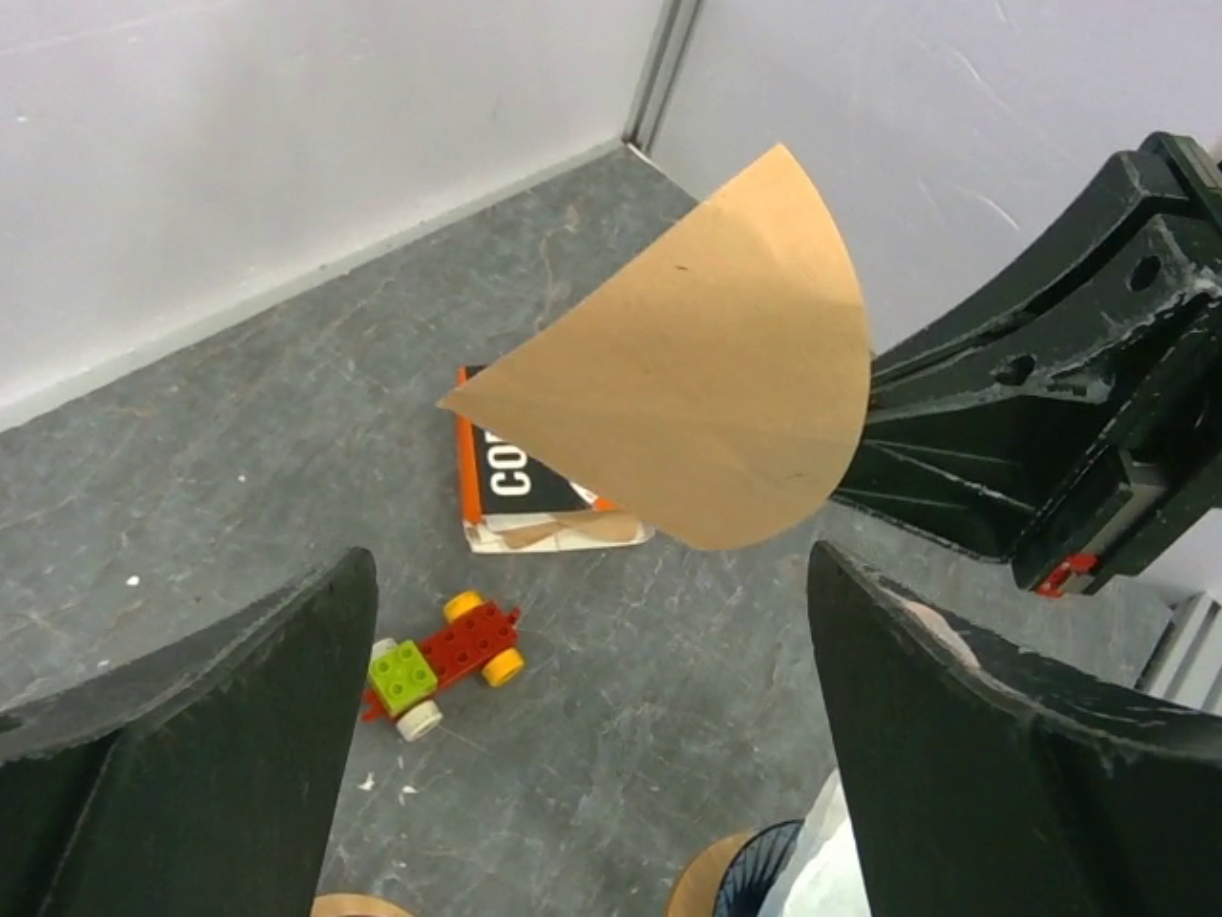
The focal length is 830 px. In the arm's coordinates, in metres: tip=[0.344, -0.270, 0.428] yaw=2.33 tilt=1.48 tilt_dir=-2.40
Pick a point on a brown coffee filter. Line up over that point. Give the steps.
Brown coffee filter: pixel (684, 396)
Going straight down, the gripper lands at: (443, 880)
Error right in the image ≈ 0.029 m
Error up in the image ≈ 0.064 m
Image right, in the arm's axes = (cos(yaw), sin(yaw)) = (cos(2.33), sin(2.33)) = (-0.688, 0.725)
Image up, in the arm's axes = (-sin(yaw), cos(yaw)) = (-0.725, -0.688)
Move = error right × image right + error up × image up = 0.029 × (-0.688, 0.725) + 0.064 × (-0.725, -0.688) = (-0.066, -0.023) m
Target = tip + move = (0.344, -0.270) + (-0.066, -0.023) = (0.278, -0.293) m
Distance to move = √((-0.066)² + (-0.023)²) = 0.070 m
Lined up to begin with (within 0.02 m)? 0.070 ≥ 0.02, so no
